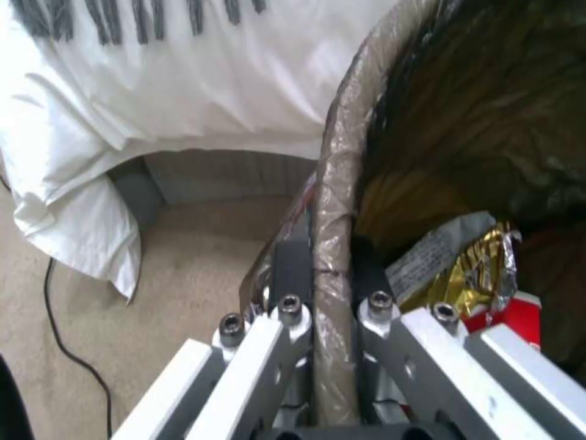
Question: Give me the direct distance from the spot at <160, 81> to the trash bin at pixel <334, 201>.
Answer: Close to 42.8 cm.

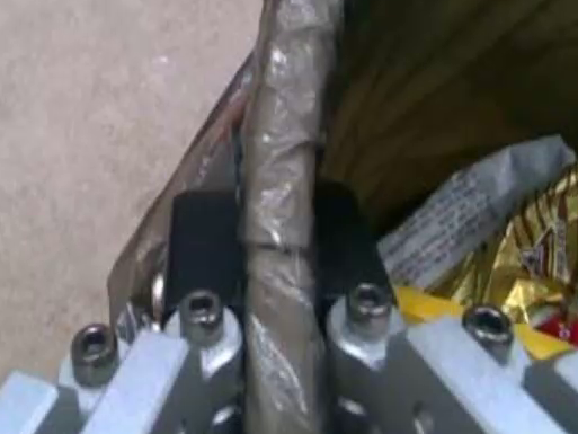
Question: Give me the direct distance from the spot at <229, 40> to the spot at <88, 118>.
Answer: Close to 23.5 cm.

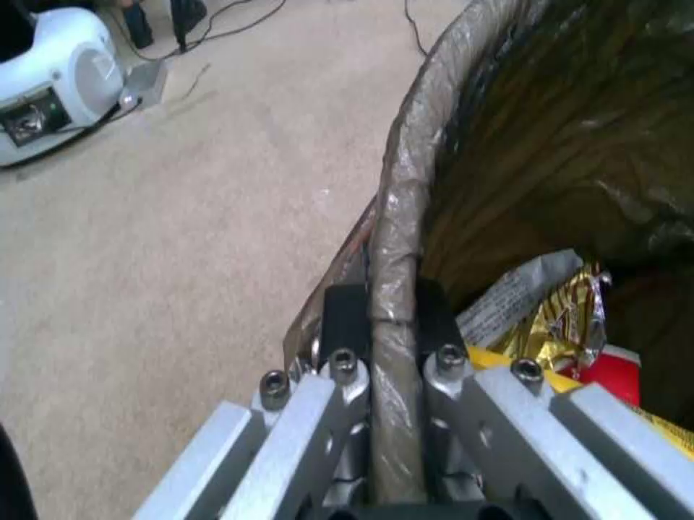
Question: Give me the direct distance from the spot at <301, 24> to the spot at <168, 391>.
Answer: Close to 125.1 cm.

